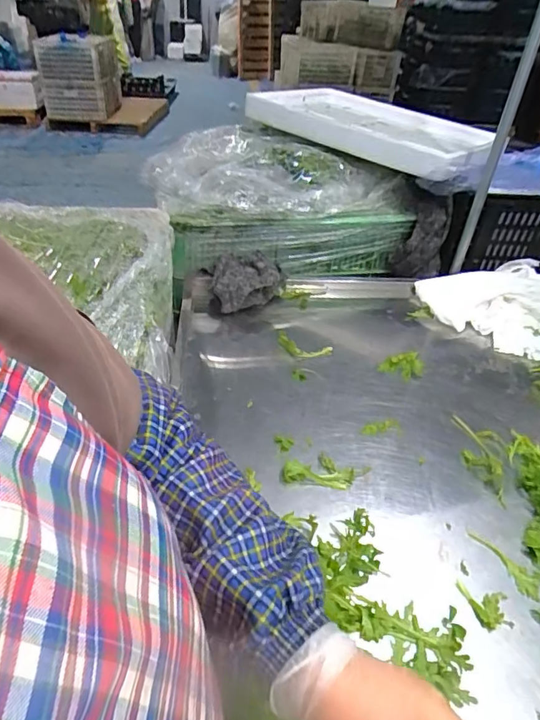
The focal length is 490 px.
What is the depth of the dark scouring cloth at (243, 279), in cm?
95.4
